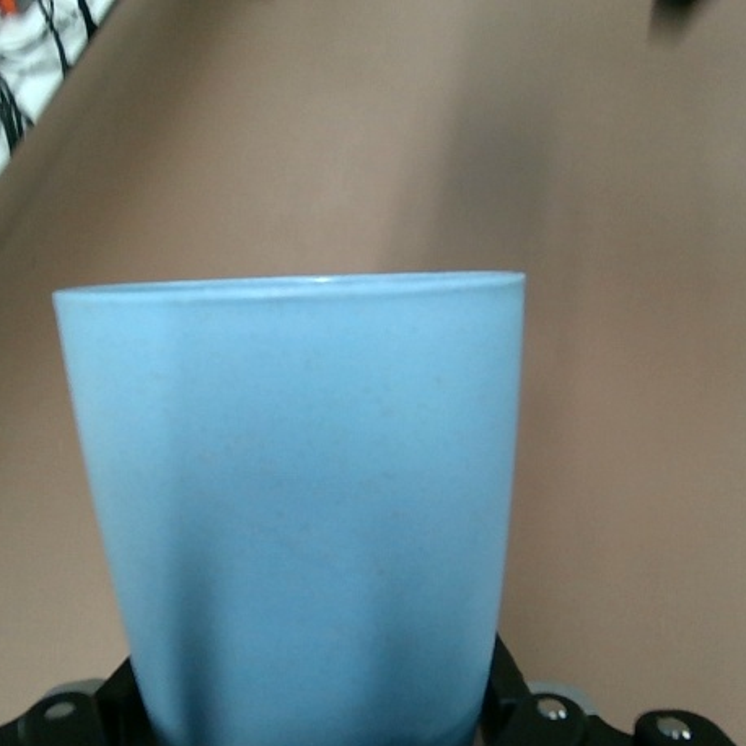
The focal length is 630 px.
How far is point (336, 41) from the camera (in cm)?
69.1
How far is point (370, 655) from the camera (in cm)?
9.8
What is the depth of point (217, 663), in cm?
9.8
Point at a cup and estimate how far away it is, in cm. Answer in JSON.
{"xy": [297, 438], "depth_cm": 8.4}
